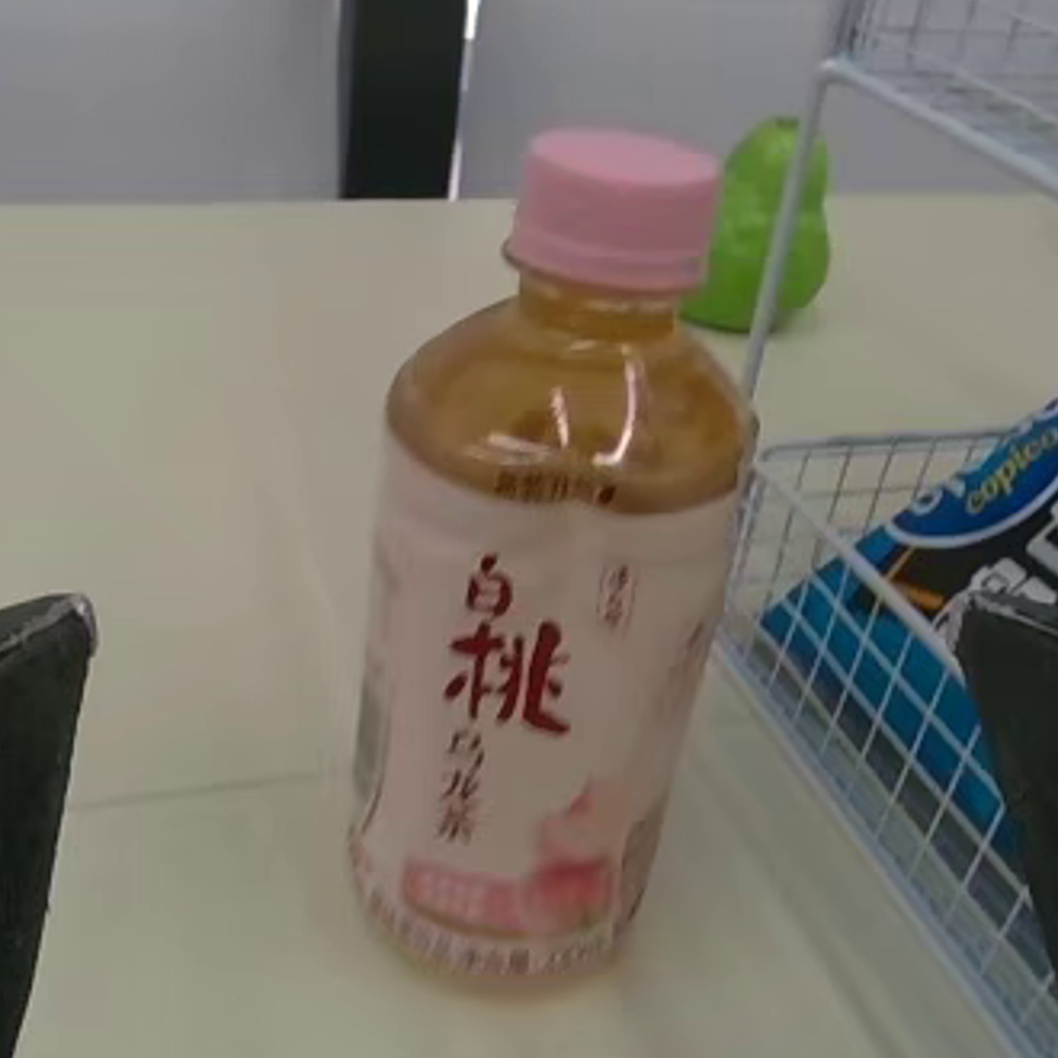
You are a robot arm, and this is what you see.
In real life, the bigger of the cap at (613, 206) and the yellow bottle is the yellow bottle.
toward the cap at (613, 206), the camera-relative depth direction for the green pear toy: closer
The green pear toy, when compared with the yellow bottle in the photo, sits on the right.
